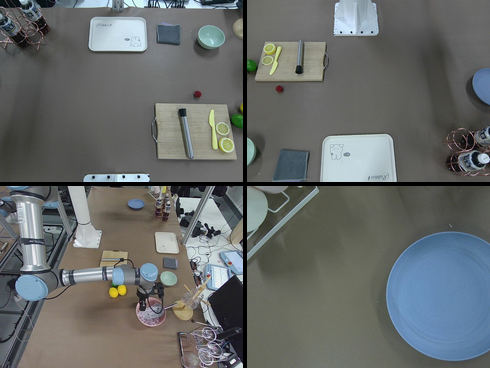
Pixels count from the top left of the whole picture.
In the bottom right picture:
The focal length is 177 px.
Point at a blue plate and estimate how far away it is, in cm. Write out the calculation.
Position in the image: (440, 296)
Endpoints: (437, 233), (437, 358)
Size in the image = 358 - 233 = 125 px
Real size ≈ 23.1 cm
Distance from the camera = focal length * real size / size in the image = 177 * 23.1 / 125 = 32.7 cm
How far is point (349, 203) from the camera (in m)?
0.362
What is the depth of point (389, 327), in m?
0.343
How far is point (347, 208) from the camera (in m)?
0.362
